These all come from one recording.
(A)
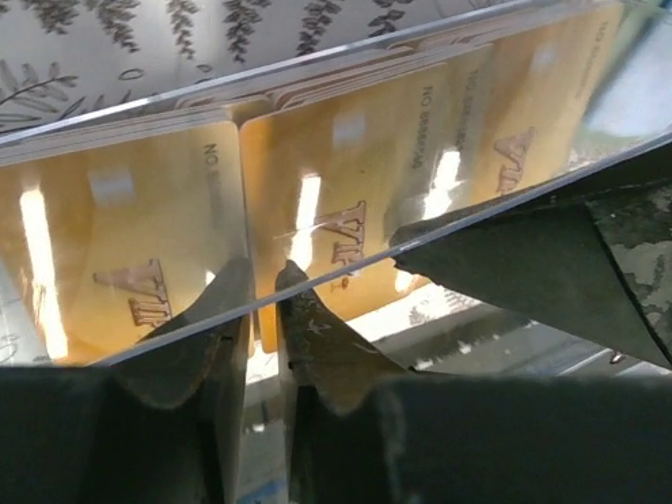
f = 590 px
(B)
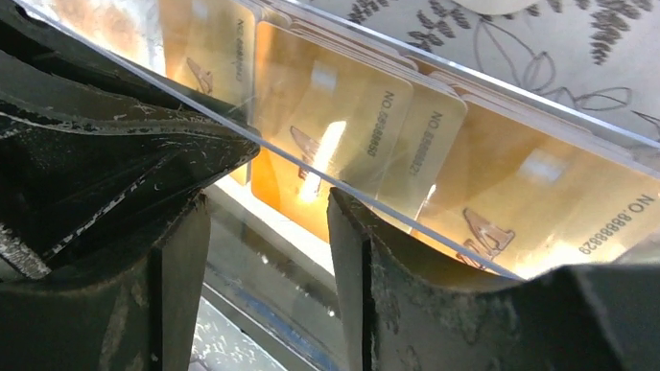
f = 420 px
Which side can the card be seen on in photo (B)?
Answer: Right.
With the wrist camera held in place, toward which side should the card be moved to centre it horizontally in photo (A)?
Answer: Right.
